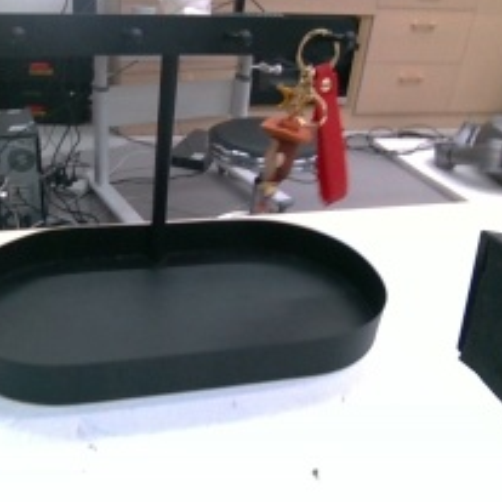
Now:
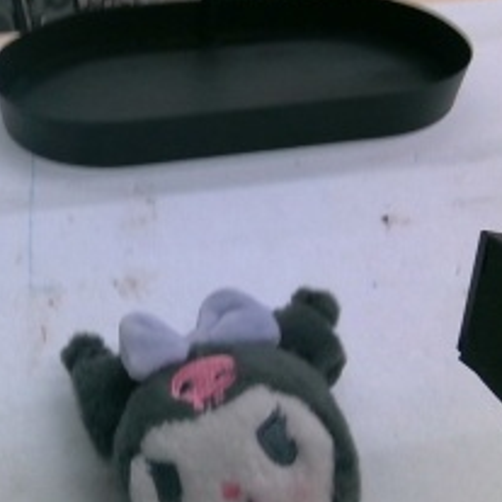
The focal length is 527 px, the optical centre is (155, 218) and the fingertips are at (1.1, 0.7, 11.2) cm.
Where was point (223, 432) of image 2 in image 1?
out of view
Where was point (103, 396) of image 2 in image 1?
out of view
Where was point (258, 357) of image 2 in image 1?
out of view
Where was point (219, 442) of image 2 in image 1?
out of view
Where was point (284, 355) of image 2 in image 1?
out of view
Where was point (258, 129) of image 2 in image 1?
[197, 371]
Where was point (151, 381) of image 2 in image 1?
out of view
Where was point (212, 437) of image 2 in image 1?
out of view
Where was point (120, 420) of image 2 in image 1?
out of view
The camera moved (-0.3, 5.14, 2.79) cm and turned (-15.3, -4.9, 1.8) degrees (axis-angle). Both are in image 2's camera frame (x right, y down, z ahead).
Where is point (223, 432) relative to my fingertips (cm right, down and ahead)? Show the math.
Match in image 1: out of view, so can't triangulate
Depth ≈ 12.3 cm
Right of the camera = (x - centre x) * depth / focal length = (223 - 155) * 12.3 / 527 = 1.6 cm
Down from the camera = (y - centre y) * depth / focal length = (432 - 218) * 12.3 / 527 = 5.0 cm
Offset = (right, down, depth) - fingertips = (1.6, 5.0, 12.3) - (1.1, 0.7, 11.2) = (0.5, 4.3, 1.1) cm
Between the fingers? no
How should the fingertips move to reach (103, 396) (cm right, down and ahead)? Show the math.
Match in image 1: out of view, so can't triangulate
Depth ≈ 15.9 cm
Right of the camera = (x - centre x) * depth / focal length = (103 - 155) * 15.9 / 527 = -1.6 cm
Down from the camera = (y - centre y) * depth / focal length = (396 - 218) * 15.9 / 527 = 5.4 cm
Offset = (right, down, depth) - fingertips = (-1.6, 5.4, 15.9) - (1.1, 0.7, 11.2) = (-2.7, 4.7, 4.7) cm
Between the fingers? no
